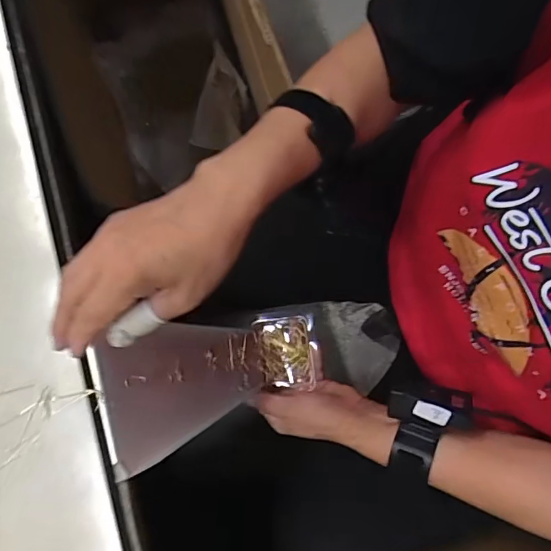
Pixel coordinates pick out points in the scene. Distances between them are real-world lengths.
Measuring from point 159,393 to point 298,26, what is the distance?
1.478 m

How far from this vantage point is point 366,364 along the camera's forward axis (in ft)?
3.650

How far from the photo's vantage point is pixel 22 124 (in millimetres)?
392

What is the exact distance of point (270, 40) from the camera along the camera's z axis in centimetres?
73.8

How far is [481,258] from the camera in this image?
0.314 metres

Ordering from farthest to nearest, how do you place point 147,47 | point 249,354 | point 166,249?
point 147,47 > point 249,354 > point 166,249

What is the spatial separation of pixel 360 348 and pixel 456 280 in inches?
30.10

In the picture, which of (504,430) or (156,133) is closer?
(504,430)

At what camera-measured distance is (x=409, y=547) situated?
1.823 ft

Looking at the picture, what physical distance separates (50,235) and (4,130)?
3.84 inches

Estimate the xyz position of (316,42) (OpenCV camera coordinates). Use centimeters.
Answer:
(13.7, -78.3, 161.4)

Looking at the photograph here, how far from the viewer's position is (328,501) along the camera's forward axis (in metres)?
0.617

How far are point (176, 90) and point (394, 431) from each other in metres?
1.043

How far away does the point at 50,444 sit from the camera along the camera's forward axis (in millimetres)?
351

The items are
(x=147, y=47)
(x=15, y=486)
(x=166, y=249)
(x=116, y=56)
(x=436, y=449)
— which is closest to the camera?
(x=166, y=249)

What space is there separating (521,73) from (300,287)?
0.323 m

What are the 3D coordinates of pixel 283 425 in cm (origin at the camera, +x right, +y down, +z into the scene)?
(0.8, 15.0, 48.1)

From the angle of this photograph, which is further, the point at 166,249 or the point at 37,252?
the point at 37,252

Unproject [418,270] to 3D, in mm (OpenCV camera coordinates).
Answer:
(128, -4, 428)

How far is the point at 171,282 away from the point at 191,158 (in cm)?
85.8

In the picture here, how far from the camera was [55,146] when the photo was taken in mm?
623

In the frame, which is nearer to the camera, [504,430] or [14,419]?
[14,419]

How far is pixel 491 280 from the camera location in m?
0.313
